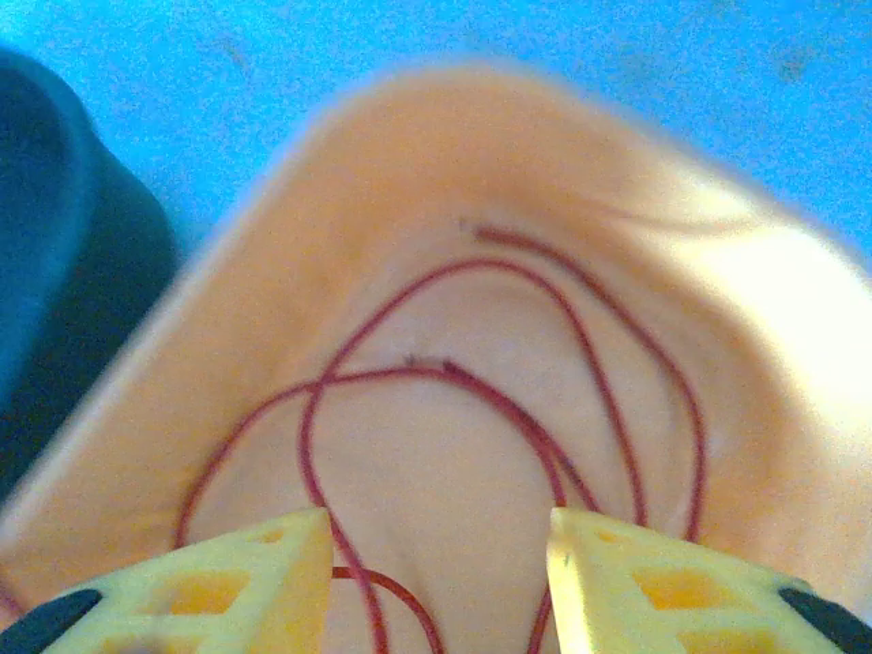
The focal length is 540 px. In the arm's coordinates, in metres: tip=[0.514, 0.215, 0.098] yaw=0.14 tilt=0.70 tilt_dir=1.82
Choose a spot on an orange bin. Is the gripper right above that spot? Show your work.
Orange bin: at (409, 176)
Spot straight below the gripper: (462, 501)
Offset right in the picture ≈ -0.013 m
Offset up in the picture ≈ 0.100 m
Picture right, in the arm's axes = (cos(yaw), sin(yaw)) = (cos(0.14), sin(0.14)) = (0.990, 0.140)
Picture up, in the arm's axes = (-sin(yaw), cos(yaw)) = (-0.140, 0.990)
Move = offset right × picture right + offset up × picture up = -0.013 × (0.990, 0.140) + 0.100 × (-0.140, 0.990) = (-0.027, 0.097) m
Target = tip + move = (0.514, 0.215) + (-0.027, 0.097) = (0.487, 0.312) m
Distance to move = √((-0.027)² + 0.097²) = 0.101 m
Lined up (within 0.02 m)? 0.101 ≥ 0.02, so no
